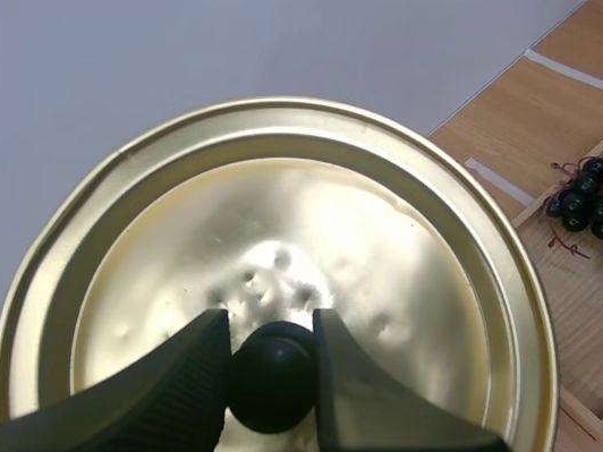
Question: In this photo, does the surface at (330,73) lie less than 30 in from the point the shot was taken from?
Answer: yes

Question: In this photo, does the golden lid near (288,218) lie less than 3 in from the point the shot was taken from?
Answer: no

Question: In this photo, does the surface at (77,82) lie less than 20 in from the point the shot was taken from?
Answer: yes

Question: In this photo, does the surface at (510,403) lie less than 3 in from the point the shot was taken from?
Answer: no

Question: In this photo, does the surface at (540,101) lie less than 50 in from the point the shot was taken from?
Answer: yes

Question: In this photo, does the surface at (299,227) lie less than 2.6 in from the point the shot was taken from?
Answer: no

